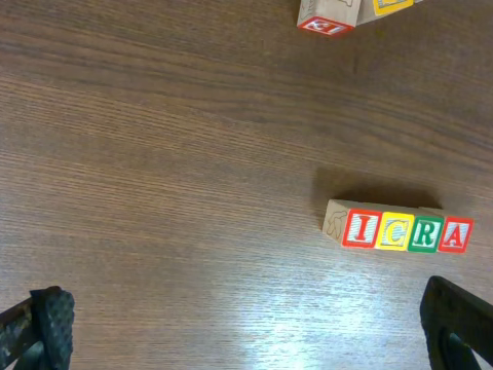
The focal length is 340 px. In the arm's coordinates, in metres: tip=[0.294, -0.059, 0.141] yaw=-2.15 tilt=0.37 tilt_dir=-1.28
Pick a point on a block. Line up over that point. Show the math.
Block: pixel (326, 15)
Where the gripper would land: (184, 195)
Gap right in the image: about 0.088 m
Gap up in the image: about 0.120 m
Image right, in the arm's axes = (cos(yaw), sin(yaw)) = (cos(-2.15), sin(-2.15)) = (-0.547, -0.837)
Image up, in the arm's axes = (-sin(yaw), cos(yaw)) = (0.837, -0.547)
Move = gap right * image right + gap up * image up = 0.088 * (-0.547, -0.837) + 0.120 * (0.837, -0.547) = (0.052, -0.139) m
Goal = tip + move = (0.294, -0.059) + (0.052, -0.139) = (0.346, -0.198) m
Distance to move = sqrt(0.052^2 + (-0.139)^2) = 0.148 m
Lined up before moving (within 0.02 m)? 0.148 >= 0.02, so no
